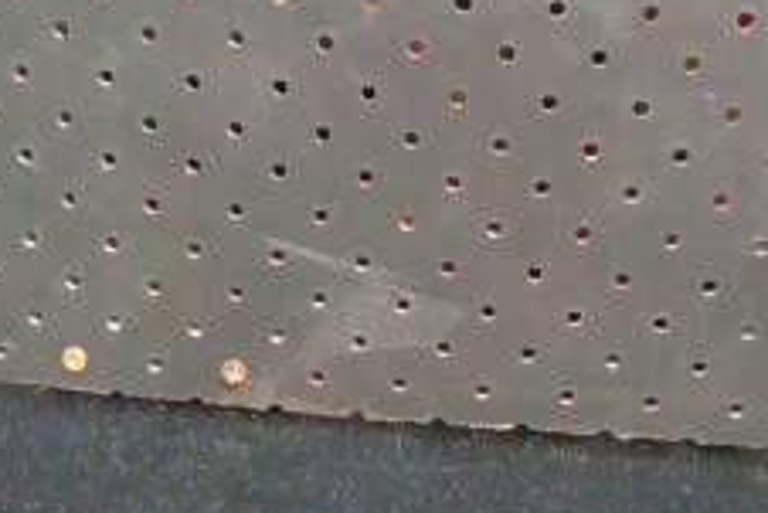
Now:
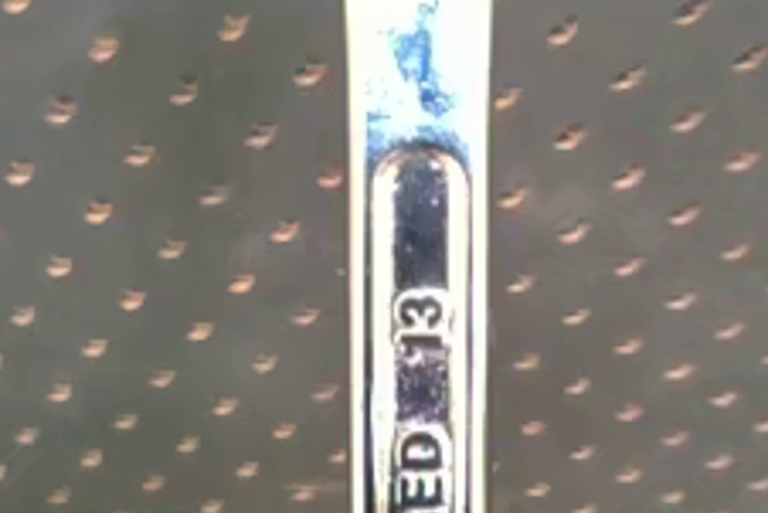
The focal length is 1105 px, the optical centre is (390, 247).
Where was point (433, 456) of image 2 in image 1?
moved
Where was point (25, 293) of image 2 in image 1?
out of view
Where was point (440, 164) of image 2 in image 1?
moved
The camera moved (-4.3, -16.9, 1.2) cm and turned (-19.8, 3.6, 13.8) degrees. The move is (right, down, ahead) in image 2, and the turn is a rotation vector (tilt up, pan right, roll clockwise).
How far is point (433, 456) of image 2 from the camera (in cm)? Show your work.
Match in image 1: it moved, so can't triangulate
Depth ≈ 8.4 cm
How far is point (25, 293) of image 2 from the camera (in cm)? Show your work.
Match in image 1: out of view, so can't triangulate
Depth ≈ 25.6 cm
